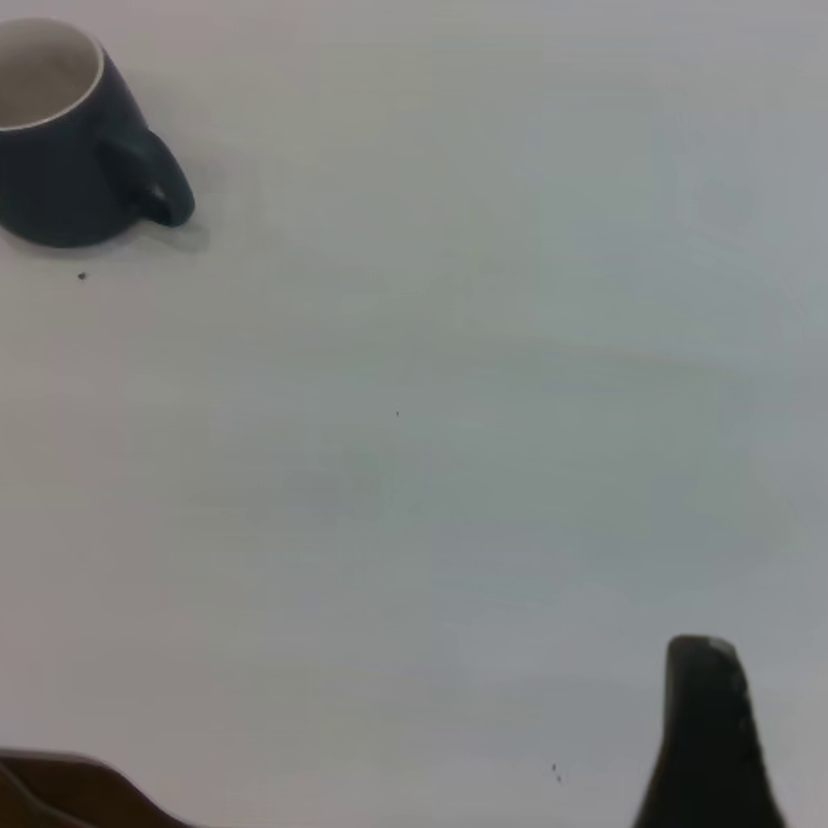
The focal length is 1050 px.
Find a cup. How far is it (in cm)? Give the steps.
Pixel: (80, 168)
Opposite edges: (92, 38), (92, 244)
Span in pixels = 244 - 38 = 206 px
Actual span ≈ 10.7 cm
Depth = focal length · actual span / span in pixels = 1050 · 10.7 / 206 = 54.5 cm
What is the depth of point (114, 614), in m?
0.47
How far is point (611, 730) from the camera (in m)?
0.45
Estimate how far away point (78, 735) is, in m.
0.45
